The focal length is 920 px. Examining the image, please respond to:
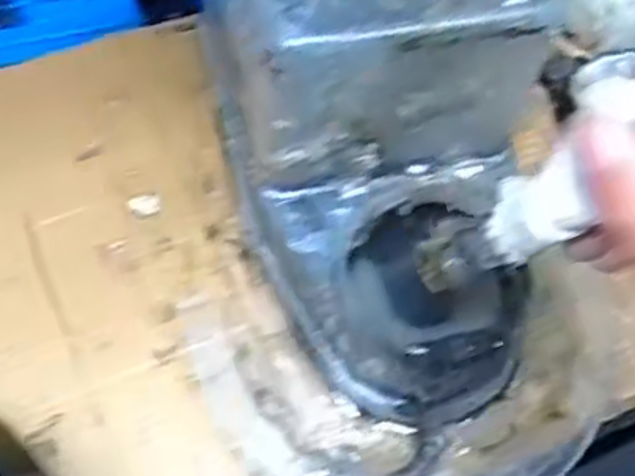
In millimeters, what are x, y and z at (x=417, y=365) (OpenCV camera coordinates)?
(33, 42, 306)

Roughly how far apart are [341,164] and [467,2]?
0.247 ft

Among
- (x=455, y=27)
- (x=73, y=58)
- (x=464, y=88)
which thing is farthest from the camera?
(x=73, y=58)

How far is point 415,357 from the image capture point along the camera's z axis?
0.305 m

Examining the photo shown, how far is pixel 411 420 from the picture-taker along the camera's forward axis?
0.326m

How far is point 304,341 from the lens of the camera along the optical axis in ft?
1.119

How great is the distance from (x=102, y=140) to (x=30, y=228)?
47 mm

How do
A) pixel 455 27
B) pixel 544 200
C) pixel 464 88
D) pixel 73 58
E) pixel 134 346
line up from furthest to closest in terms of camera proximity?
pixel 73 58 → pixel 134 346 → pixel 464 88 → pixel 455 27 → pixel 544 200

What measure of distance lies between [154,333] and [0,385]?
0.055m

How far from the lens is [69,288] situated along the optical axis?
0.349 meters

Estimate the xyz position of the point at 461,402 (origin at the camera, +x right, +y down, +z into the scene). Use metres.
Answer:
(0.051, 0.059, 0.328)

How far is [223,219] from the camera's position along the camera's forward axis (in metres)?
0.367

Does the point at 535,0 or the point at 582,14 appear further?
the point at 582,14

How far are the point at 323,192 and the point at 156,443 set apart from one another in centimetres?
10.5

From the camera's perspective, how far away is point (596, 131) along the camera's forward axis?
0.730 ft

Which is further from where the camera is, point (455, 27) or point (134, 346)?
point (134, 346)

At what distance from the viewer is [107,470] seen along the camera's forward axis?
0.320 m

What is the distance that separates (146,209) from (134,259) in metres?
0.023

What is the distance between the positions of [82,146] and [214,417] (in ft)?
0.417

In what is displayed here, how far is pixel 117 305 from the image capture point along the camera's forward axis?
347 millimetres

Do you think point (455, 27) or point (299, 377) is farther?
point (299, 377)

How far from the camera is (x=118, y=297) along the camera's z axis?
1.143 feet

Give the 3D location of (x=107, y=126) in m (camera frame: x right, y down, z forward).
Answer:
(-0.086, -0.046, 0.385)
